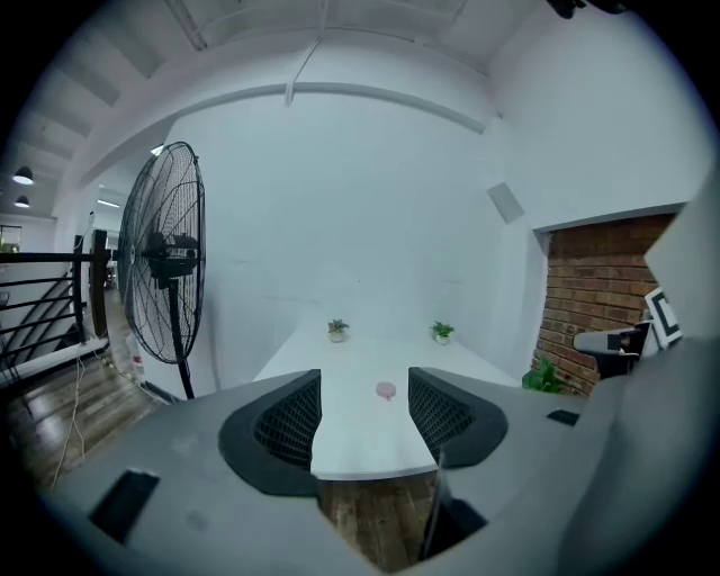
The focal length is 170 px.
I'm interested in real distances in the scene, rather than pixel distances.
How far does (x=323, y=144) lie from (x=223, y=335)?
1.063m

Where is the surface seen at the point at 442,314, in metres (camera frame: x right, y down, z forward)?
(0.395, 0.135, 0.795)

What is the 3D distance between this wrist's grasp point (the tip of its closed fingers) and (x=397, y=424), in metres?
0.271

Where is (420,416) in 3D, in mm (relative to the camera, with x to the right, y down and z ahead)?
(31, 71, 77)

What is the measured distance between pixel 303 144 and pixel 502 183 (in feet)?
3.401

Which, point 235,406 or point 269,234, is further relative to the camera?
point 269,234

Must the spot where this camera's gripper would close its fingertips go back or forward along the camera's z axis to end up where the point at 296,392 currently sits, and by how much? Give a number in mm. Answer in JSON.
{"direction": "back", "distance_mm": 44}

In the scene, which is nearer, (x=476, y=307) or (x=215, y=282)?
(x=215, y=282)

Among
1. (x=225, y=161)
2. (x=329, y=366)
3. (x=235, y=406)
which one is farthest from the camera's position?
(x=225, y=161)

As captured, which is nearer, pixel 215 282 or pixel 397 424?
pixel 397 424

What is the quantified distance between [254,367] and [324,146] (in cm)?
113.5

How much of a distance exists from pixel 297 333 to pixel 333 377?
32.9 centimetres

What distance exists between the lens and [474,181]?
0.776 metres

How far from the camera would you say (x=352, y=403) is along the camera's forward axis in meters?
0.324

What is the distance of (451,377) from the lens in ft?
0.237

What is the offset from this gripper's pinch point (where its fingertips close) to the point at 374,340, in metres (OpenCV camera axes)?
(0.040, 0.178, 0.611)

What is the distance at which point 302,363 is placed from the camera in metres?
0.455

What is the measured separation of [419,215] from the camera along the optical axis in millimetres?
754

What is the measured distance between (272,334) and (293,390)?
77.0cm

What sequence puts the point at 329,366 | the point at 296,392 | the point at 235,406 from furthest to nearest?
the point at 329,366 > the point at 296,392 > the point at 235,406

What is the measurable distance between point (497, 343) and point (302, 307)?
3.459 ft

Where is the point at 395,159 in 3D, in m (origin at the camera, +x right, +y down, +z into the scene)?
(0.161, -0.641, 0.723)

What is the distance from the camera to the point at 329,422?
0.855 feet

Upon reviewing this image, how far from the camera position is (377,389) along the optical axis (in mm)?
378

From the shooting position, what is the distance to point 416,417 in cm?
8.0

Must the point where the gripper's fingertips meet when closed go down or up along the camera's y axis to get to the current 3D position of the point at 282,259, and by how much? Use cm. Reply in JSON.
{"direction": "up", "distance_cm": 17.7}

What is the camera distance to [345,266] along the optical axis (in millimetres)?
732
